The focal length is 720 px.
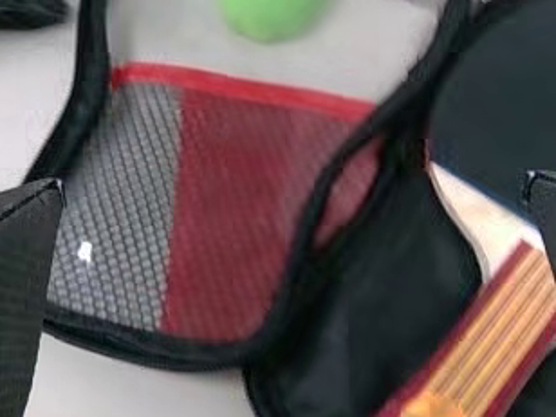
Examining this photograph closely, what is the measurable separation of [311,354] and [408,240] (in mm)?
56

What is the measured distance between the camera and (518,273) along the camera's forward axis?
264 millimetres

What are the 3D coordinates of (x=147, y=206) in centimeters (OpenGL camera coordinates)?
(-5.3, 0.1, -28.3)

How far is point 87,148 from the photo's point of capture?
296 millimetres

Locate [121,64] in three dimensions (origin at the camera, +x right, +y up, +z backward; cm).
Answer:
(-7.4, 6.8, -32.5)

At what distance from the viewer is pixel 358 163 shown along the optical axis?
0.284m

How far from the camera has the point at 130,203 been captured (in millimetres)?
284

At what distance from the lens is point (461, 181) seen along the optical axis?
28.2 cm

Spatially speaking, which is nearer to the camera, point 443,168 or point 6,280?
point 6,280

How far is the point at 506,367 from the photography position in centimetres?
24.9

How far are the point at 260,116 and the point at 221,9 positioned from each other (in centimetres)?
7.7

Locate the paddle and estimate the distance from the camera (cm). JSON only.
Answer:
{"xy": [459, 392], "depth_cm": 24.6}

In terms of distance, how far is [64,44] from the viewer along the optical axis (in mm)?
337

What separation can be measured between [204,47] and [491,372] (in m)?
0.186

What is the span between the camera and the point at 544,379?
0.814ft

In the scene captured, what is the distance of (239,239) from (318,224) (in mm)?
31

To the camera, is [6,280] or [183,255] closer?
[6,280]

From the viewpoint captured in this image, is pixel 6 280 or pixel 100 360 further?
pixel 100 360
